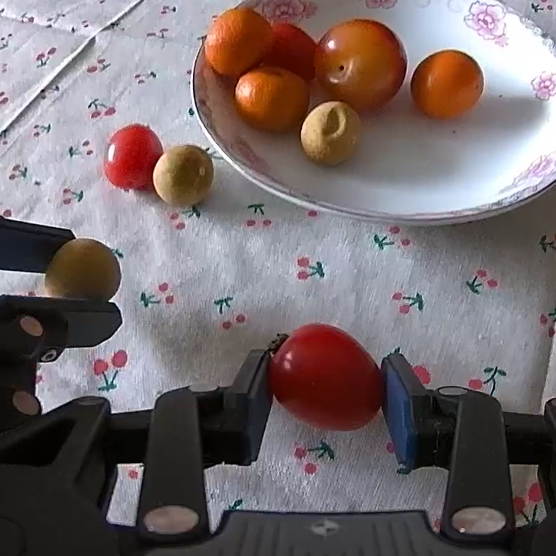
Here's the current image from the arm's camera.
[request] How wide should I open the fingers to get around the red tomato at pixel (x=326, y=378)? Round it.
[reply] approx. 3cm
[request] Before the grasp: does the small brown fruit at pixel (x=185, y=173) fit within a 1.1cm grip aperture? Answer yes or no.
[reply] no
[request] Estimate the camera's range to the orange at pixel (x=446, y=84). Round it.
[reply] approx. 22cm
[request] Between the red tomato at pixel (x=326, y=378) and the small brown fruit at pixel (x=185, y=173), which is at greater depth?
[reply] the small brown fruit
